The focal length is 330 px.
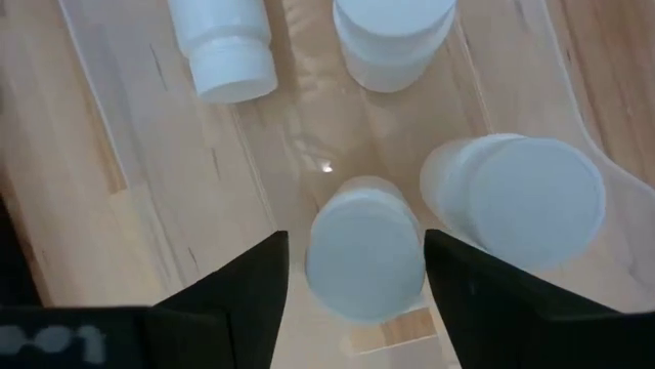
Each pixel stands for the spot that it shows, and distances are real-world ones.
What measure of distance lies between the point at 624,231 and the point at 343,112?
0.143m

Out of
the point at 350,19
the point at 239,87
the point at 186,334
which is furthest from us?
the point at 239,87

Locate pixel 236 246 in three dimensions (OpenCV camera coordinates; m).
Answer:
(-0.051, 0.032, 0.183)

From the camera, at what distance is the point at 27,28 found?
0.189m

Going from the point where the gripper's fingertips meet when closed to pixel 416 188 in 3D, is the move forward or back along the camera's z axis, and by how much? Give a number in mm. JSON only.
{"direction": "forward", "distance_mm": 55}

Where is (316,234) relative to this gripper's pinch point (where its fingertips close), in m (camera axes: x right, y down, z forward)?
(-0.014, -0.006, -0.015)

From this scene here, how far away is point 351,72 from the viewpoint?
0.507 feet

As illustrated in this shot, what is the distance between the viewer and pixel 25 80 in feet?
0.631

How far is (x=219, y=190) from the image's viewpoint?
18.1 cm

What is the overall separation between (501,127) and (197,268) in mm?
176

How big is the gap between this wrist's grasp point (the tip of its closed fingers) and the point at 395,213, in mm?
22

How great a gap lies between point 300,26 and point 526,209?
0.134m

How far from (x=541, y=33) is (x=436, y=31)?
0.087 m

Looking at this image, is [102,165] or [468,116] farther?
[102,165]

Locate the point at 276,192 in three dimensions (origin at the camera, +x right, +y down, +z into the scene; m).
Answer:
(-0.028, 0.002, 0.176)

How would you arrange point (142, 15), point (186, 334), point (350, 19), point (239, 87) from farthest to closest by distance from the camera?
point (142, 15), point (239, 87), point (350, 19), point (186, 334)

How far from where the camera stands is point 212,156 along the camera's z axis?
0.179 meters

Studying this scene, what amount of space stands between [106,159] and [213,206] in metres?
0.070

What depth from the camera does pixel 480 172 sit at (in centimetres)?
9.0

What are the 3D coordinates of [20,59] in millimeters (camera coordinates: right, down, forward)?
(-180, -74, 191)

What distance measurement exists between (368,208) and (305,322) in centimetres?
11.4

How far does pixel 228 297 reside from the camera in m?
0.062

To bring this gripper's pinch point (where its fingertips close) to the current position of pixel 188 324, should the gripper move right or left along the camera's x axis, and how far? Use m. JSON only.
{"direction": "left", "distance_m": 0.030}

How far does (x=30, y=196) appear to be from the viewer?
200 millimetres

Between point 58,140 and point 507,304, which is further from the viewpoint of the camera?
point 58,140

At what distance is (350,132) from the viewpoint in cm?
16.7

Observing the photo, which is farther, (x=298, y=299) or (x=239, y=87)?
(x=298, y=299)
